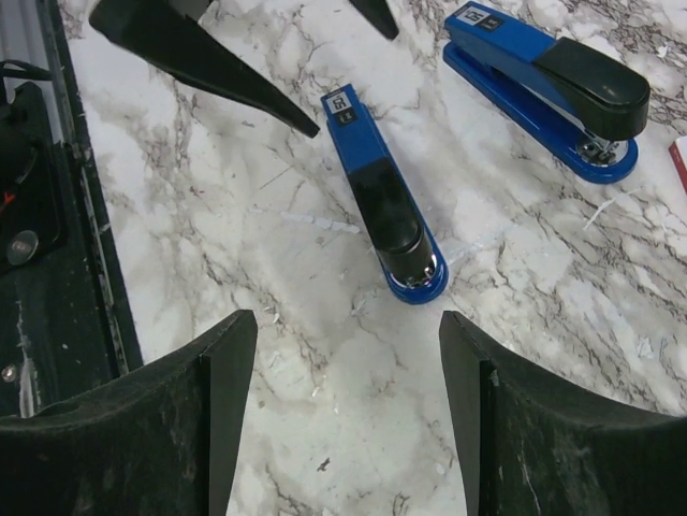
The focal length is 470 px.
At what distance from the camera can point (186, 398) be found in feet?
0.299

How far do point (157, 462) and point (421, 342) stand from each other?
0.673ft

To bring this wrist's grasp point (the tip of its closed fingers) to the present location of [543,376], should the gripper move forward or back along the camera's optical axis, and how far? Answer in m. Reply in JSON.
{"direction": "back", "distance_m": 0.061}

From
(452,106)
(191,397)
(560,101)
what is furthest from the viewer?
(452,106)

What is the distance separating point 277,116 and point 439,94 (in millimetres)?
149

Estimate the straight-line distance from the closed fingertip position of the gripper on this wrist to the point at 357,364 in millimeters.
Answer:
135

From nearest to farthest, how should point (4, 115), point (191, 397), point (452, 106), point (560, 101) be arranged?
1. point (191, 397)
2. point (560, 101)
3. point (452, 106)
4. point (4, 115)

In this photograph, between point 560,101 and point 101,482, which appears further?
point 560,101

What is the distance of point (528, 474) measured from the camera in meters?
0.068

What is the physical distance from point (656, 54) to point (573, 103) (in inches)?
4.02

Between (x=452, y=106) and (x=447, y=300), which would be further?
(x=452, y=106)

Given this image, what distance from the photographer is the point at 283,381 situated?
28.7 cm

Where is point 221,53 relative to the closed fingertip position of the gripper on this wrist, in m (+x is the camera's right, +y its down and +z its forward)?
(-0.051, -0.102, 0.041)

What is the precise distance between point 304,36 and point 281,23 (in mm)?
30

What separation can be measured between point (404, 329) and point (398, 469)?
7.6cm

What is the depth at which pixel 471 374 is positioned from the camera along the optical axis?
10.4cm

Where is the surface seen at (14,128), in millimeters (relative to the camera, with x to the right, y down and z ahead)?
(-282, -111, 411)

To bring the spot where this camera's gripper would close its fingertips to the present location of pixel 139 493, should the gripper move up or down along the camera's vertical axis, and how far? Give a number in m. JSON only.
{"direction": "down", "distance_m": 0.017}

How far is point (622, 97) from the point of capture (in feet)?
0.726

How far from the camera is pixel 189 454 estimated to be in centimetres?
9.3

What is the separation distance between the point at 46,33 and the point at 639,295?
59.5 centimetres

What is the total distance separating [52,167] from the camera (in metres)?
0.415

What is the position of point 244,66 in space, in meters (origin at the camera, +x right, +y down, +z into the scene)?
(-0.042, -0.082, 0.201)

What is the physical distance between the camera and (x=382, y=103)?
13.30 inches

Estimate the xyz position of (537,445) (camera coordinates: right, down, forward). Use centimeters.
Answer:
(2.8, 2.7, 6.5)

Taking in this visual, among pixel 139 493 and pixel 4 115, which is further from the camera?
pixel 4 115

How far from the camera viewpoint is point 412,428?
0.834ft
